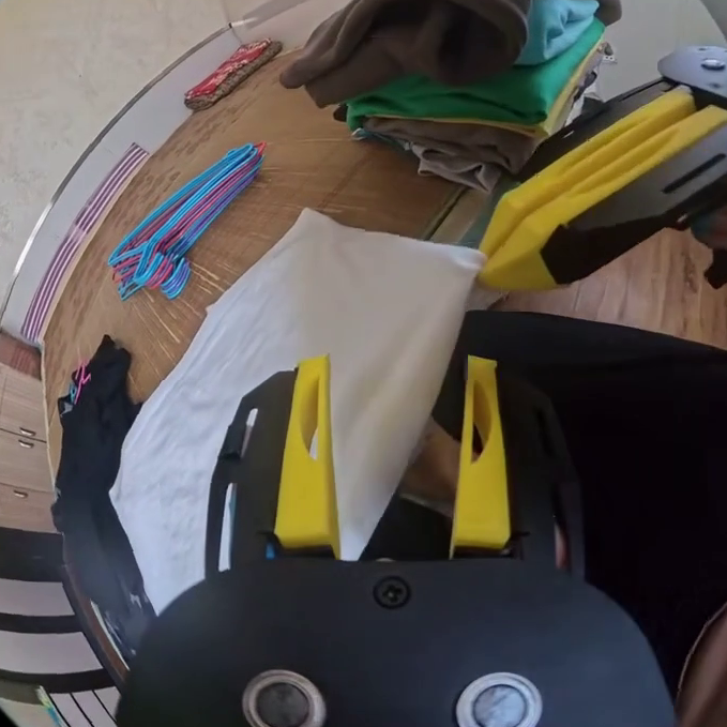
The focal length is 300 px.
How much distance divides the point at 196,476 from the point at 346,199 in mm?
450

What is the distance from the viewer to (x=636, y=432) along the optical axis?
145 mm

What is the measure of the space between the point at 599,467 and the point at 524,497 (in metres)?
0.151

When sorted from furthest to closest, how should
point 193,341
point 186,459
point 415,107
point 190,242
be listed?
1. point 190,242
2. point 193,341
3. point 186,459
4. point 415,107

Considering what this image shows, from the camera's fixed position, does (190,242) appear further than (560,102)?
Yes

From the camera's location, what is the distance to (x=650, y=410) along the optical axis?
5.67 inches

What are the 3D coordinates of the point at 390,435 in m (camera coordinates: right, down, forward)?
(0.023, 0.064, 0.265)

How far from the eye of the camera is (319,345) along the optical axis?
321 millimetres

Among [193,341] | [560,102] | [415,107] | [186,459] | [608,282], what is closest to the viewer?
[560,102]

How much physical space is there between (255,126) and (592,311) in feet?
4.062

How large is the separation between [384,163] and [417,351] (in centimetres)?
36.4

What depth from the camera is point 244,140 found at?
2.465 ft

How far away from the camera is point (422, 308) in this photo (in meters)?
0.279

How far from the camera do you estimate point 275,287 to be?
0.382 m

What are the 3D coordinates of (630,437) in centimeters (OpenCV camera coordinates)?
(17.3, 5.1, 14.7)

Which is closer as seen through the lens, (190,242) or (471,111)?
(471,111)

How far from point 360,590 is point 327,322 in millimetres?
295

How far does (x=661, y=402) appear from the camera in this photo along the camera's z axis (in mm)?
141

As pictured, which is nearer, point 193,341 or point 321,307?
point 321,307

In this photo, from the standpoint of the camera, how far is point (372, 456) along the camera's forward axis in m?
0.266

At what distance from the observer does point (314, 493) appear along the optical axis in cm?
7.3

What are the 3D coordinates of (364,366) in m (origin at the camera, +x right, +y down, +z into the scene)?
(0.001, 0.003, 0.289)

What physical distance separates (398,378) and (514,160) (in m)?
0.272
